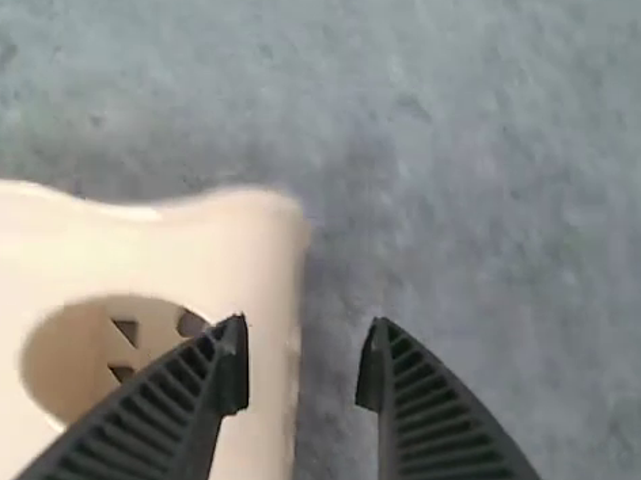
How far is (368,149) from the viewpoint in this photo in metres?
0.224

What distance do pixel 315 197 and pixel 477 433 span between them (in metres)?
0.134

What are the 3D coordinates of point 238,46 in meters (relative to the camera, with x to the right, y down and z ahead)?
(-0.031, -0.074, 0.233)

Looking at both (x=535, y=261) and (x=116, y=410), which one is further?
(x=535, y=261)

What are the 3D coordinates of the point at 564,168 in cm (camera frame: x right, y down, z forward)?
(8.4, -2.5, 22.1)

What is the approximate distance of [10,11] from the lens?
0.240 metres

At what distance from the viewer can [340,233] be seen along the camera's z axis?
0.719 ft

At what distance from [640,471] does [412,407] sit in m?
0.140

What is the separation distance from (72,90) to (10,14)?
0.145 ft

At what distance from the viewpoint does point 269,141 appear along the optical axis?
226mm

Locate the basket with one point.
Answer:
[50, 254]

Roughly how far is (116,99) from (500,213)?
150 millimetres

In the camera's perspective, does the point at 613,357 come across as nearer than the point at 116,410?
No

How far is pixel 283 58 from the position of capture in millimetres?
231

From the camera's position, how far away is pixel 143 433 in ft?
0.310

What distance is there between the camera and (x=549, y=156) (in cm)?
22.1

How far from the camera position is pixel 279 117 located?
227 mm
